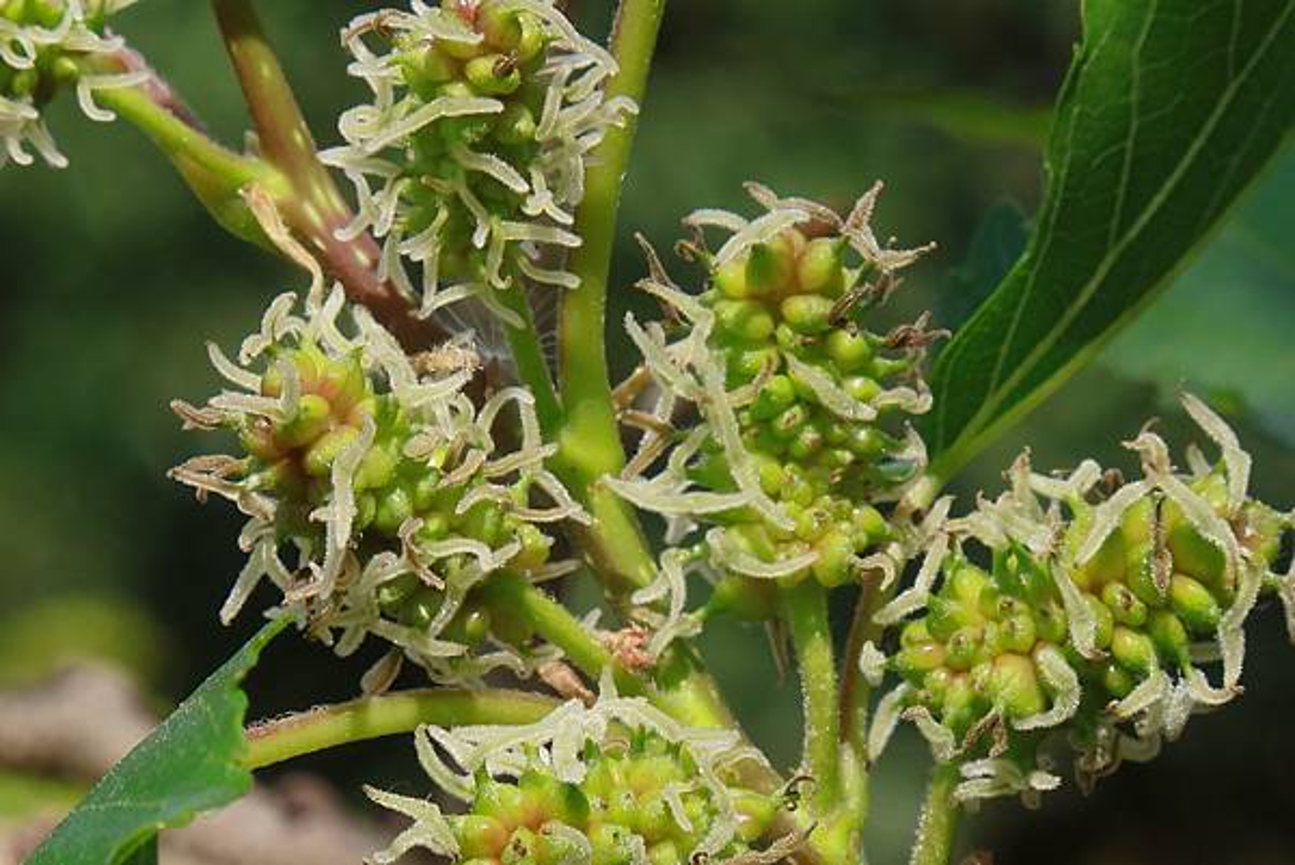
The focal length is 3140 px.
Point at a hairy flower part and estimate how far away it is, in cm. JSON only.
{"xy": [775, 400], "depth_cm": 9.1}
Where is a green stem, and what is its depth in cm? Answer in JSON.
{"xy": [387, 719], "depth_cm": 9.1}
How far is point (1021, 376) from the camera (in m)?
0.10
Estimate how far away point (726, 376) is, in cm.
9.1
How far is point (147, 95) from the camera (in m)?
0.10
